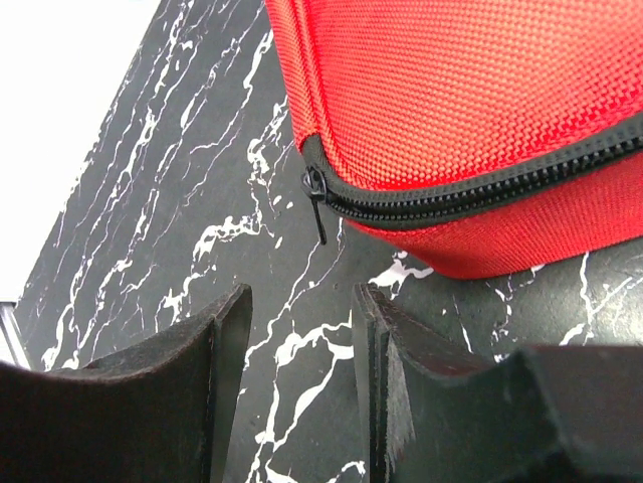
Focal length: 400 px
> Give the lateral move that would center the gripper on the red case at pixel (469, 130). No need to be exact. Don't use digits.
four centimetres to the right
